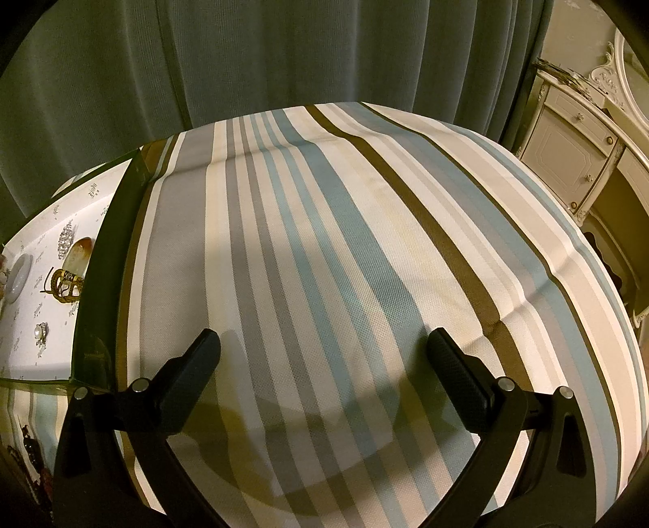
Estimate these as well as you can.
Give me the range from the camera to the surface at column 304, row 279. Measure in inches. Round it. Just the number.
5
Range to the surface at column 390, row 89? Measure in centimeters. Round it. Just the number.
59
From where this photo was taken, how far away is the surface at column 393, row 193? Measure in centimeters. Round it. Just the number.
17
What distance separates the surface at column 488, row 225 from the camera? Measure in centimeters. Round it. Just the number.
16
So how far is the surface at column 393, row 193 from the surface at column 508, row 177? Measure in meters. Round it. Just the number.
0.15
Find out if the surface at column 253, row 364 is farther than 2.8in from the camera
yes
